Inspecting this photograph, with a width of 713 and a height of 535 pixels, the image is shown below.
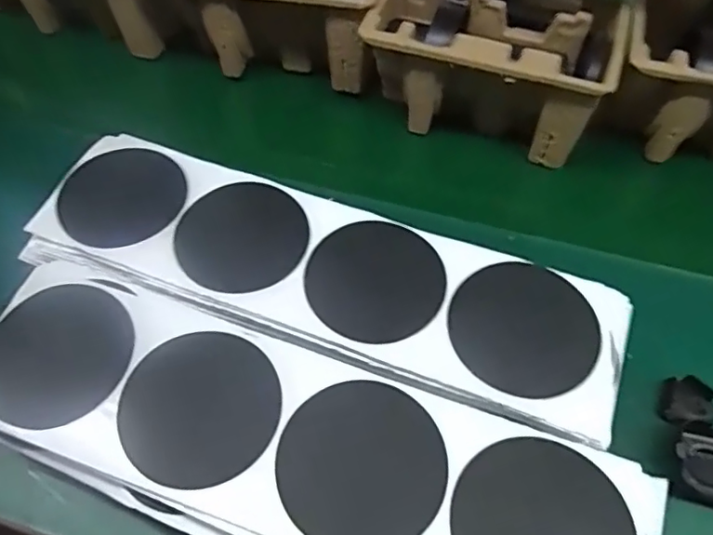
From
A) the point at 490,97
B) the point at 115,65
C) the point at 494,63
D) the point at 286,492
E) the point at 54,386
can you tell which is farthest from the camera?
the point at 115,65

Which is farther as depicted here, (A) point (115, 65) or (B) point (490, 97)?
(A) point (115, 65)

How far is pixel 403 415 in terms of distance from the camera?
32.8cm

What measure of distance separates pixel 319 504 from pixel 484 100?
45.6 centimetres

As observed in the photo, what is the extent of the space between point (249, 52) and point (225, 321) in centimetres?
36.8

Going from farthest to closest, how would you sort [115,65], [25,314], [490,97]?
[115,65]
[490,97]
[25,314]

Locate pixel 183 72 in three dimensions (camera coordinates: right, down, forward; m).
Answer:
(-0.204, -0.229, 0.669)

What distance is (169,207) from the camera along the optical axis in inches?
16.36

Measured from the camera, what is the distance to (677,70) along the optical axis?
494 mm

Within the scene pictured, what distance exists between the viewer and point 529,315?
1.224 ft

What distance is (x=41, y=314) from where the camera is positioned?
14.55 inches

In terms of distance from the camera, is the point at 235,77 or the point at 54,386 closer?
the point at 54,386

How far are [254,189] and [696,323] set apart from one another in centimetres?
36.8

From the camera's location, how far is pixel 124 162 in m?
0.448

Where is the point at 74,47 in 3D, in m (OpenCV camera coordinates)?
(-0.342, -0.266, 0.687)

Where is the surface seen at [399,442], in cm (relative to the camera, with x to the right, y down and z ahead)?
(2.4, 10.0, 32.1)

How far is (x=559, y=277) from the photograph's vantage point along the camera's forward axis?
38.6 cm

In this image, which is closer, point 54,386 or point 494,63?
point 54,386

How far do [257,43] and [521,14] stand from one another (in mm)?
274

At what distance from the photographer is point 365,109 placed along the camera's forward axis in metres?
0.645

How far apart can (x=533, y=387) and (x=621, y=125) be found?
0.375 metres

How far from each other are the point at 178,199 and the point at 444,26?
0.296m

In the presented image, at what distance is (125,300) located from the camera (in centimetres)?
37.4
